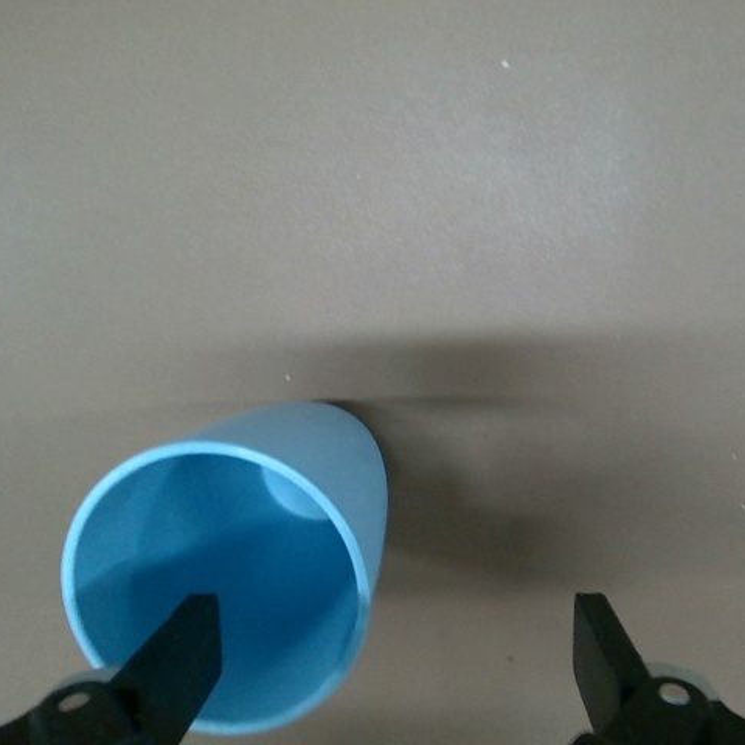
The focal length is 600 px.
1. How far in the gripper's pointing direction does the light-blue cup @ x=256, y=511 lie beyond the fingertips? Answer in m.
0.079
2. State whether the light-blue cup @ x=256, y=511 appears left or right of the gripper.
left
